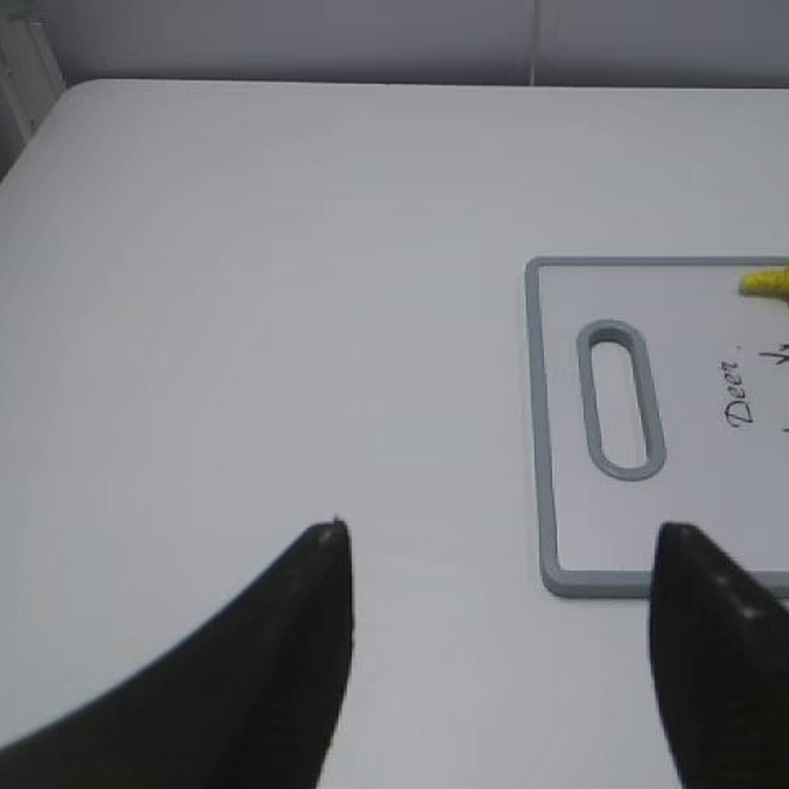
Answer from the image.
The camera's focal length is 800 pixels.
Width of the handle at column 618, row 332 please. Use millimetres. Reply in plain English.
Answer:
In reality, the handle at column 618, row 332 is 40 mm wide.
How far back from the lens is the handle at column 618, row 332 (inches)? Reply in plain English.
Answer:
The distance between the lens and the handle at column 618, row 332 is 18.6 in.
